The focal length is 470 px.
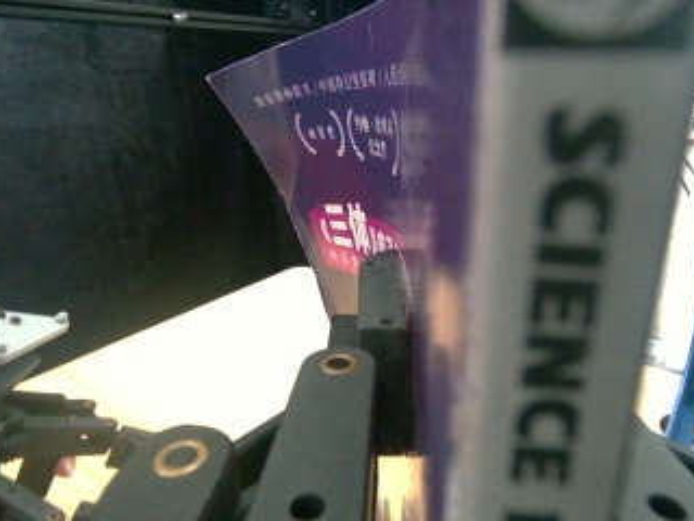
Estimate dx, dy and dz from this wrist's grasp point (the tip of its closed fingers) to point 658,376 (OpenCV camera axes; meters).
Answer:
(0.284, 0.106, 0.321)

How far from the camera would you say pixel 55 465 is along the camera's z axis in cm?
28.0

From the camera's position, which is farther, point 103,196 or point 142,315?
point 142,315

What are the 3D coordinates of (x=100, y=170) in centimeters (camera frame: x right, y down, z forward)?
(-60.3, -22.2, 119.9)

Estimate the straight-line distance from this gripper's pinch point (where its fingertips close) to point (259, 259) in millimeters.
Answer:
1568

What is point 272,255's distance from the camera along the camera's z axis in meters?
1.688

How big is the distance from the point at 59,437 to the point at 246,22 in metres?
1.315

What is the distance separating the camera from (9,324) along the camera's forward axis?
245 mm

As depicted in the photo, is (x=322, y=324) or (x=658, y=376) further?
(x=322, y=324)

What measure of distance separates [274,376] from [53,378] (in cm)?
23.6

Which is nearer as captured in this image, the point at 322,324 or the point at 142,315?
the point at 322,324

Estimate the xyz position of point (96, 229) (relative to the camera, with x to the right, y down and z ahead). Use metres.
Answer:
(-0.625, -0.079, 1.223)

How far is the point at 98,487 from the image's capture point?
0.365m

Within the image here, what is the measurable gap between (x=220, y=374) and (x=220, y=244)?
1058mm

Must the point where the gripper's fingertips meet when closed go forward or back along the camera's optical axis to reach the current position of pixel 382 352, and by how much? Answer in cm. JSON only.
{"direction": "back", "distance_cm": 3.0}

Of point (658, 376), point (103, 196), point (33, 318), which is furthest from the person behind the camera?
point (103, 196)

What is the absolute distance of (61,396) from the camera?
29.6cm

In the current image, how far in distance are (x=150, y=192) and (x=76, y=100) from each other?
27.1 centimetres

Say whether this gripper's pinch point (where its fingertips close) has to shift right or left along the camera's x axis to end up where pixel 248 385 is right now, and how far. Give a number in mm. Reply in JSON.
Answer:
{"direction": "left", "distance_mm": 113}

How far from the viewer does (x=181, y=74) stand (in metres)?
1.290

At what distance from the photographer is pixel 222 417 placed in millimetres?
432

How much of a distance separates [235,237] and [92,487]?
1223mm

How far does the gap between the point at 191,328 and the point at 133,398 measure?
13.9cm

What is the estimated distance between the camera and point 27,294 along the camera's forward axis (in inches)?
45.18

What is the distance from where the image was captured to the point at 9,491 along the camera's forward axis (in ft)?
0.720

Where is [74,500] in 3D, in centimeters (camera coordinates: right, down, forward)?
(-19.9, 17.6, 35.8)

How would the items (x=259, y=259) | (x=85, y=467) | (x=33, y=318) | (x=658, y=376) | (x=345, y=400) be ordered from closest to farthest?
(x=345, y=400)
(x=33, y=318)
(x=85, y=467)
(x=658, y=376)
(x=259, y=259)
